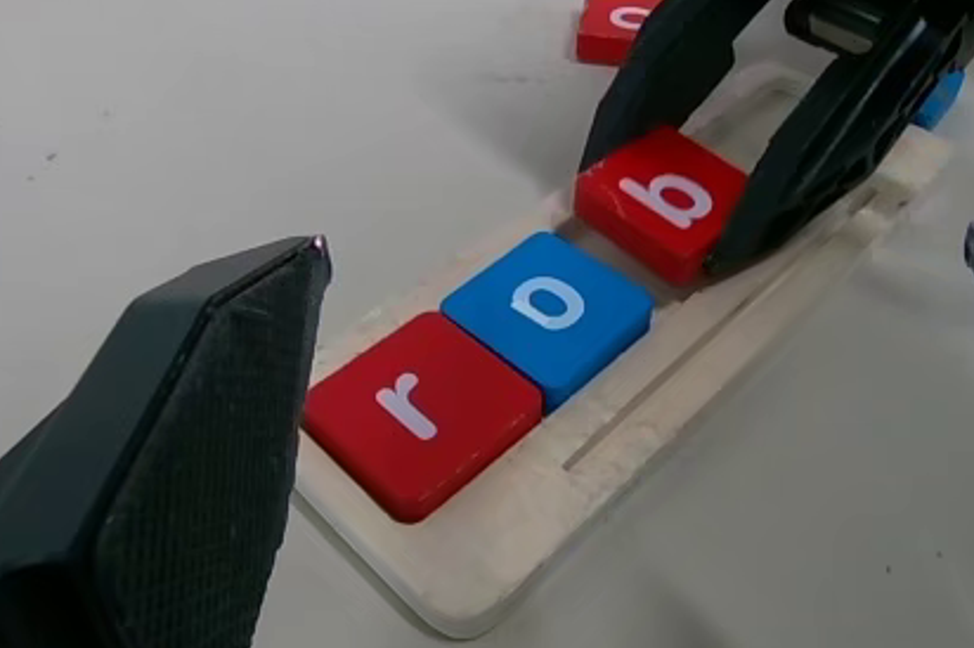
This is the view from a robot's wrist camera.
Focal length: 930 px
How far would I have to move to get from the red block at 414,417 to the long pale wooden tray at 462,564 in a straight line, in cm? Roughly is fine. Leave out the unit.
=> 3
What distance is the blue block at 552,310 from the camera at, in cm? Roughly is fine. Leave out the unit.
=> 18
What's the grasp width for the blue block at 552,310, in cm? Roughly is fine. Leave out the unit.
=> 3
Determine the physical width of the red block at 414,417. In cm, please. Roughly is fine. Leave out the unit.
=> 3
